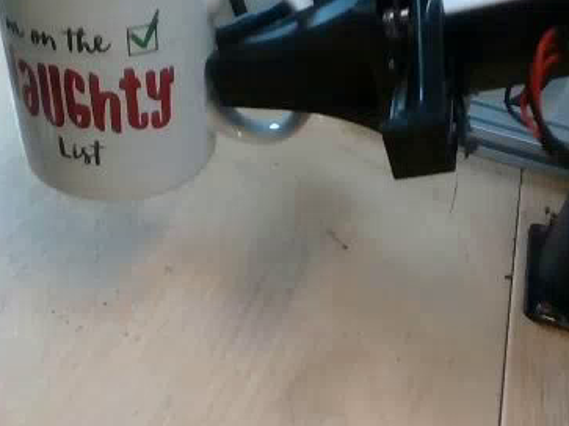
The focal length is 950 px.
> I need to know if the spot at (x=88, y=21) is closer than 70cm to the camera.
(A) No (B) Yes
(B) Yes
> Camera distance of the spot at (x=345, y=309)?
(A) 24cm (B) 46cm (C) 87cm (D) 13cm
(B) 46cm
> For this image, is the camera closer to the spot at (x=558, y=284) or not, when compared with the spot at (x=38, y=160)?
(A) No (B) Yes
(A) No
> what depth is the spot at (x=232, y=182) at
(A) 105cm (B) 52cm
(B) 52cm
